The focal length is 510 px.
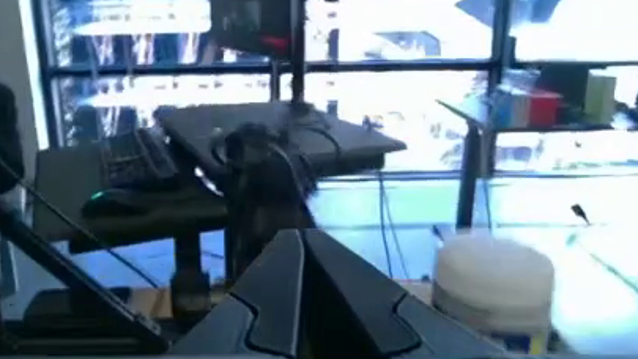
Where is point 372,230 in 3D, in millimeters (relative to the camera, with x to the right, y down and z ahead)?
(307, 302, 3128)

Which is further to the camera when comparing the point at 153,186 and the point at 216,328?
the point at 153,186

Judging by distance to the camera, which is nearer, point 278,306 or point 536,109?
point 278,306

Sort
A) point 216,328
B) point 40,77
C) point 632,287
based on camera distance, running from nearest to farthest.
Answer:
point 216,328 → point 632,287 → point 40,77

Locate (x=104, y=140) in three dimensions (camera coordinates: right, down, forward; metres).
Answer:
(-0.551, -0.099, 1.256)

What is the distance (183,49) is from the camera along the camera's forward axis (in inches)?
128.15

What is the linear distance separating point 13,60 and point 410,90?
2.570m

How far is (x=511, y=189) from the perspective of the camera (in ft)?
11.425

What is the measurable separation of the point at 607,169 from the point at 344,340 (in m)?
3.994

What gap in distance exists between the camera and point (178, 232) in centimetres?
95.0

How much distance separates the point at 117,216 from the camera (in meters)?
0.916

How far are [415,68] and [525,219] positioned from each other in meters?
1.182

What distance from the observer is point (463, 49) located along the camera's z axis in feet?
11.460

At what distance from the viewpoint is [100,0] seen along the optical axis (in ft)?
10.191

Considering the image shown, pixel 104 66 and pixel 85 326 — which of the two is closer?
pixel 85 326

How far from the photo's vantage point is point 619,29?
3504 millimetres

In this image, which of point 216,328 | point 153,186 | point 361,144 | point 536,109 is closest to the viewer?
point 216,328

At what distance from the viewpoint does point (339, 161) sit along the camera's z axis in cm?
107.4

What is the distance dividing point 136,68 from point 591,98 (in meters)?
2.589

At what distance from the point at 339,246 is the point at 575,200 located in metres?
3.615

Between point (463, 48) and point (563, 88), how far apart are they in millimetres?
1254

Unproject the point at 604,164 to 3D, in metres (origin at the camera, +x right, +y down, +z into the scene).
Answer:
(1.860, -0.105, 3.590)

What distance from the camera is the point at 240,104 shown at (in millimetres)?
1464
